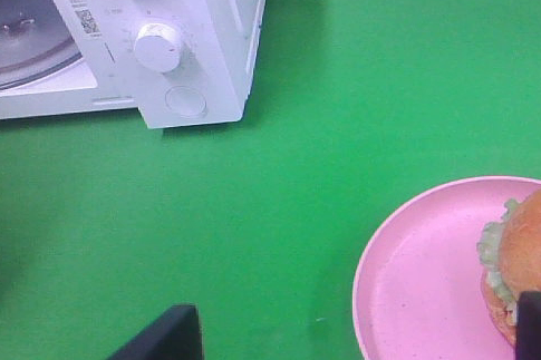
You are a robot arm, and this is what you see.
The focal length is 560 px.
Looking at the image, how far left or right of the fingertips is the pink plate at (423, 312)? No need to be exact. Answer: 55mm to the right
Give me the depth of the pink plate. No need to be exact. Answer: 387mm
